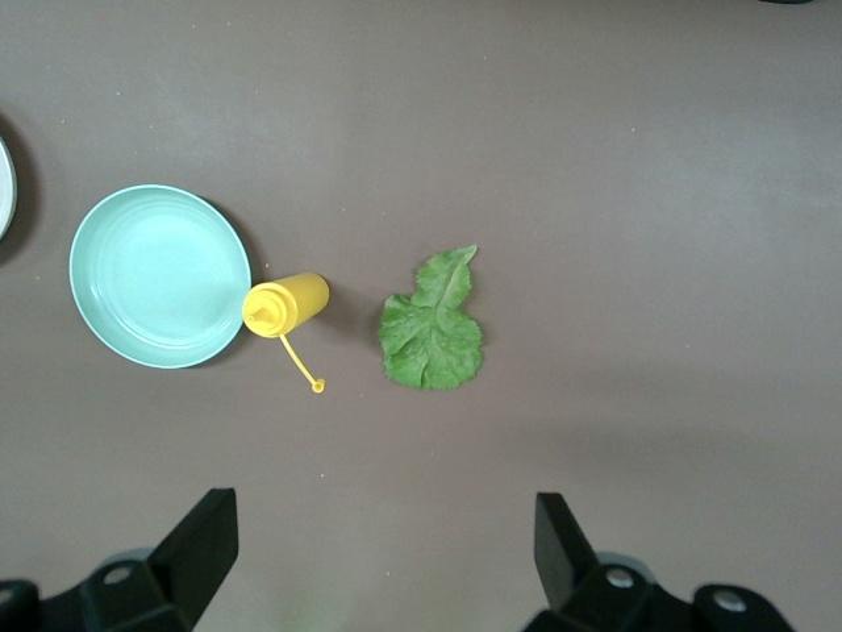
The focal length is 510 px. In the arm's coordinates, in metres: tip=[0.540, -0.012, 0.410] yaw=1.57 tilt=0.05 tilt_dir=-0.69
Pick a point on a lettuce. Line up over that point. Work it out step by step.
Lettuce: at (433, 329)
Where the gripper would land: (421, 317)
Gap right in the picture ≈ 0.012 m
Gap up in the picture ≈ -0.014 m
Picture right, in the arm's axes = (cos(yaw), sin(yaw)) = (cos(1.57), sin(1.57)) = (0.001, 1.000)
Picture up, in the arm's axes = (-sin(yaw), cos(yaw)) = (-1.000, 0.001)
Move = gap right × picture right + gap up × picture up = 0.012 × (0.001, 1.000) + (-0.014) × (-1.000, 0.001) = (0.014, 0.012) m
Goal = tip + move = (0.540, -0.012) + (0.014, 0.012) = (0.554, 0.000) m
Length of the move = √(0.014² + 0.012²) = 0.018 m
Already lined up (within 0.02 m)? 0.018 < 0.02, so yes
